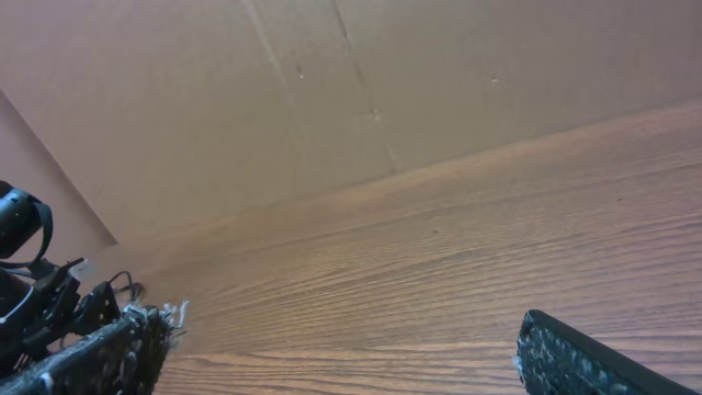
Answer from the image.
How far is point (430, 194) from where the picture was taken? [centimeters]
roughly 53.1cm
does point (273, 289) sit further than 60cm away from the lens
no
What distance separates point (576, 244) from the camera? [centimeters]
roughly 33.5cm
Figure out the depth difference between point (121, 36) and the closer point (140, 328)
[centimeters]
roughly 57.7cm
